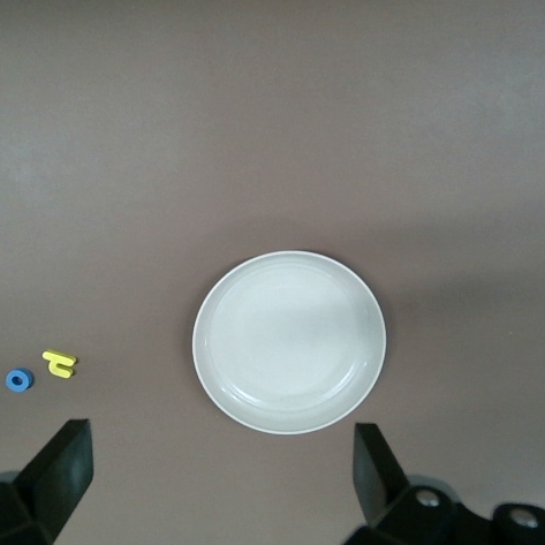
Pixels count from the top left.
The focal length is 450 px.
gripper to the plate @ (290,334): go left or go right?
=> Right.
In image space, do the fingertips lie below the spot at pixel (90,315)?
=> Yes.
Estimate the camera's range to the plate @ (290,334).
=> 47.3 cm.
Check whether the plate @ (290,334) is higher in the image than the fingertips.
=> Yes.
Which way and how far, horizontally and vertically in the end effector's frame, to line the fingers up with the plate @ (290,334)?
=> 5.0 cm right, 4.4 cm down.
